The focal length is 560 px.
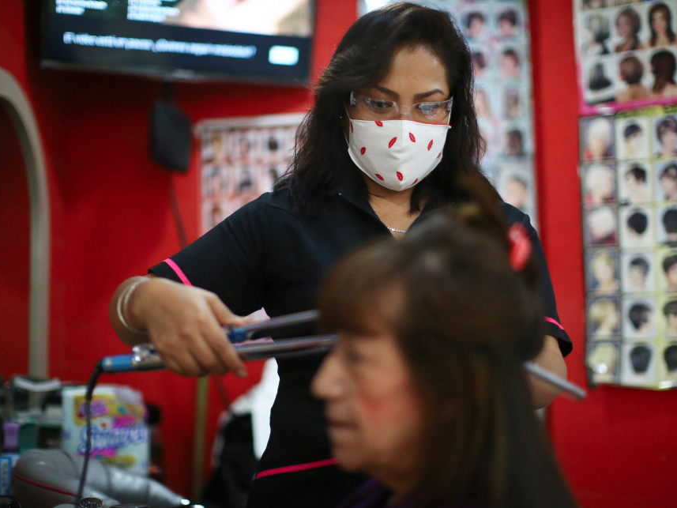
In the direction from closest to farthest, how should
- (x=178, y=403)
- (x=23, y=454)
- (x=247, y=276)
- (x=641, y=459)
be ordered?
(x=247, y=276), (x=23, y=454), (x=641, y=459), (x=178, y=403)

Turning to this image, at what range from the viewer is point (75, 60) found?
2472mm

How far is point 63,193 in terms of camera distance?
2.83 m

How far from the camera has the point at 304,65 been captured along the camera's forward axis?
106 inches

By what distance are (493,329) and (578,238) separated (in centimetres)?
205

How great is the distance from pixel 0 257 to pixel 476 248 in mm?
2367

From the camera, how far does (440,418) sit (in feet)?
1.85

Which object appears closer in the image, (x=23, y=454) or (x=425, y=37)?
(x=425, y=37)

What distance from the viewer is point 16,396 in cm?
205

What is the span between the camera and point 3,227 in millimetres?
2396

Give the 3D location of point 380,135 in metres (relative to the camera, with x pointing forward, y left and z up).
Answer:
(1.08, -0.08, 0.23)

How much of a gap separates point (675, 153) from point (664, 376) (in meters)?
0.91

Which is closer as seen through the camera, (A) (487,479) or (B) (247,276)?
(A) (487,479)

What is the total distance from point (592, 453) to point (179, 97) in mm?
2522

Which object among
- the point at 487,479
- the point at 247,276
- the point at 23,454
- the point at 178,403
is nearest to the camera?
the point at 487,479

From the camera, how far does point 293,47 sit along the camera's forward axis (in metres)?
2.67

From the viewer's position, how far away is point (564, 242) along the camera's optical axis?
2.41 m

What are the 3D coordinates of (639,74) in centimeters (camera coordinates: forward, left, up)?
(233, -126, 75)

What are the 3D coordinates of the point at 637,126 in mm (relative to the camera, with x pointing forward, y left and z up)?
(2328, -1249, 534)

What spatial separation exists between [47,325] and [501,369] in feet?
8.24

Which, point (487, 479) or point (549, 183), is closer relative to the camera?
point (487, 479)

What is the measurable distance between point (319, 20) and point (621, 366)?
2.14m

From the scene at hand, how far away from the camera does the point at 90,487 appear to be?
1.61 metres
